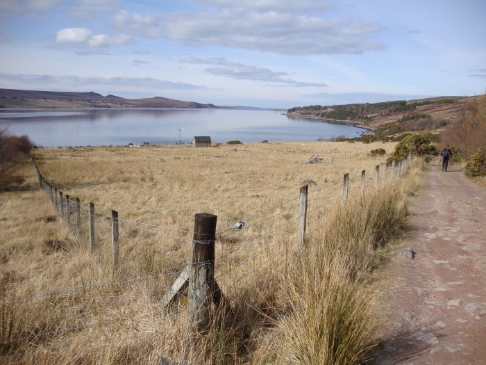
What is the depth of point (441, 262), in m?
6.082
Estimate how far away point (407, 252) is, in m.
6.445
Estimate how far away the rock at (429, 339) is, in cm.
376.6
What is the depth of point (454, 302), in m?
4.566
